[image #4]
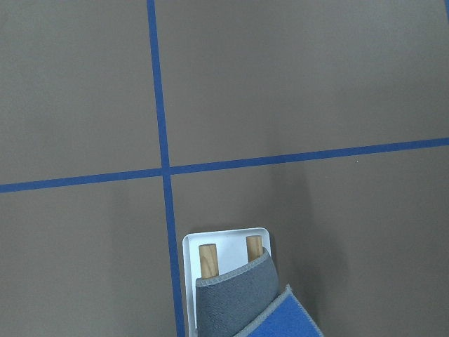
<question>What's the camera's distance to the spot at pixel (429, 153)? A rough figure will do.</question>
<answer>42 cm</answer>
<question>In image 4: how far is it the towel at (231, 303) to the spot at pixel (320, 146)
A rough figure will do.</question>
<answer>24 cm</answer>
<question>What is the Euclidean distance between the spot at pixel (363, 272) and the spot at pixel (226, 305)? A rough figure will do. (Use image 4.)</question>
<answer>22 cm</answer>
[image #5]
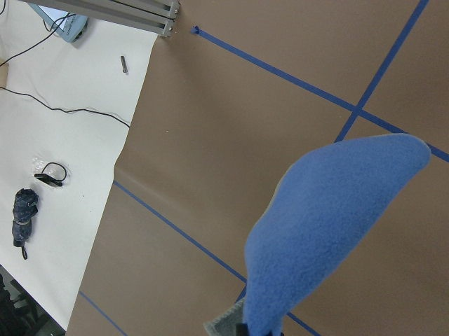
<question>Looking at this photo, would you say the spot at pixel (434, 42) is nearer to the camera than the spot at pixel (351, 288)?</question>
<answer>yes</answer>
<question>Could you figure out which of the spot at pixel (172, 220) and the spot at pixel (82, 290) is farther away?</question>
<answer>the spot at pixel (82, 290)</answer>
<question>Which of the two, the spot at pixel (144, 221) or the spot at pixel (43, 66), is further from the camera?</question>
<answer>the spot at pixel (43, 66)</answer>
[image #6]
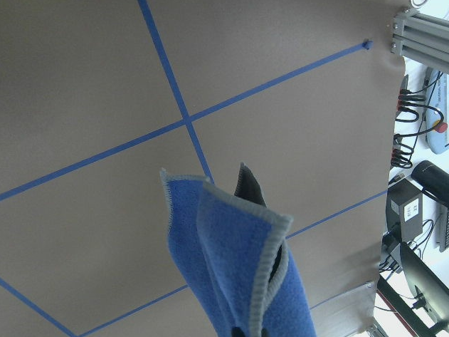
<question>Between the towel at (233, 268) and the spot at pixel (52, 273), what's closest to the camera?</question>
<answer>the towel at (233, 268)</answer>
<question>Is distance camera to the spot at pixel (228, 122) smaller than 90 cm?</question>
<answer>yes</answer>
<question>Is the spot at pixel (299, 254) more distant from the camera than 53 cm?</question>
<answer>yes</answer>
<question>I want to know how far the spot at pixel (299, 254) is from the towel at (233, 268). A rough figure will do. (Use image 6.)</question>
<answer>75 cm</answer>
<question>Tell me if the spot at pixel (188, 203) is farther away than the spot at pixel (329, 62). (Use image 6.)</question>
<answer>no</answer>
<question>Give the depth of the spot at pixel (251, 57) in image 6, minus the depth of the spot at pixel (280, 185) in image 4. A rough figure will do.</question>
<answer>8 cm</answer>
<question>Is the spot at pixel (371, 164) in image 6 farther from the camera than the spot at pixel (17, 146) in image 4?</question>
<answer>yes</answer>
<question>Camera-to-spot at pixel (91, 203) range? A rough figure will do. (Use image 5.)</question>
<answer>100 cm</answer>
